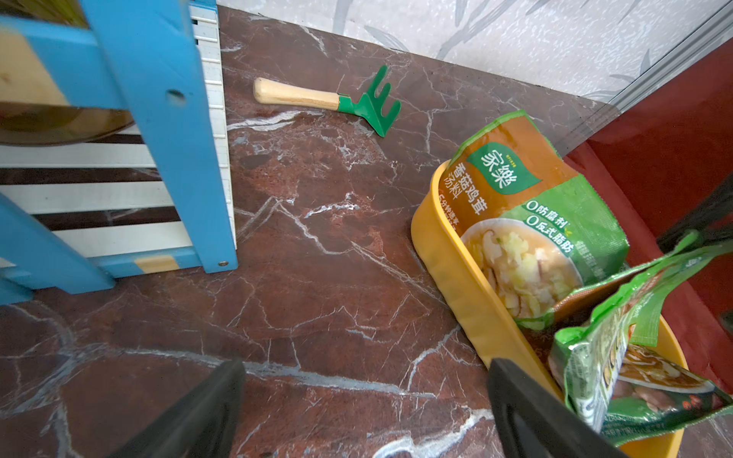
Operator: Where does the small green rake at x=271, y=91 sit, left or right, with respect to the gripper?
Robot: left
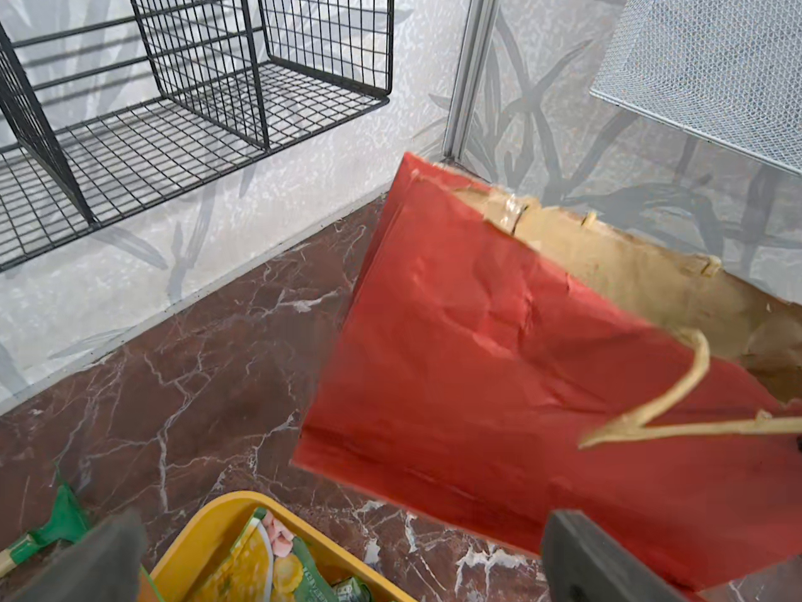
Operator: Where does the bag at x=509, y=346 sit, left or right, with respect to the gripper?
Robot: right
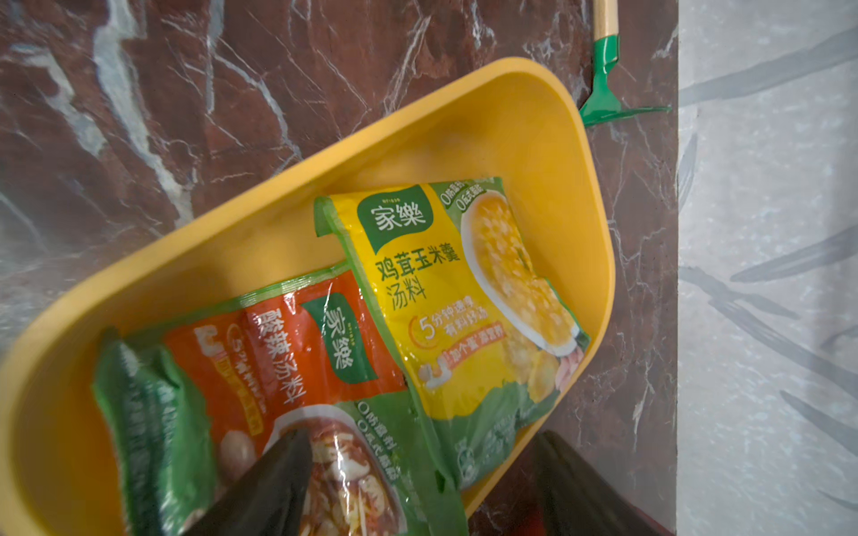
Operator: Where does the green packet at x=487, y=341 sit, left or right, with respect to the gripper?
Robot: right
